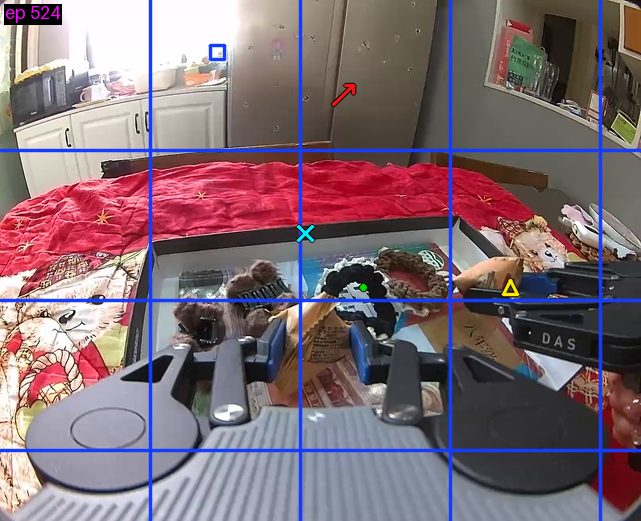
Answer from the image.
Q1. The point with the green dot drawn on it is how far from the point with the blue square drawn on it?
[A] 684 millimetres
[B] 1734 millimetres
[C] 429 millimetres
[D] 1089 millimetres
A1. [B]

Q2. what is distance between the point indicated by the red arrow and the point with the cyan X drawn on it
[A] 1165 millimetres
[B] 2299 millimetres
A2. [A]

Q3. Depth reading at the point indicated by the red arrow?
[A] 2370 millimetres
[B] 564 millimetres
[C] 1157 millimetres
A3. [C]

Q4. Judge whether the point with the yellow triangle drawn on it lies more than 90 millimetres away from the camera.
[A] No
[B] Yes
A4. [B]

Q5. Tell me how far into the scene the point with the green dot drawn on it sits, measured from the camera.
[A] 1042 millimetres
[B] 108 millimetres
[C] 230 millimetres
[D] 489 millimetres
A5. [C]

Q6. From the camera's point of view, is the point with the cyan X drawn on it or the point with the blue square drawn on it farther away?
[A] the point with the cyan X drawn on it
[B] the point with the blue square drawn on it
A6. [B]

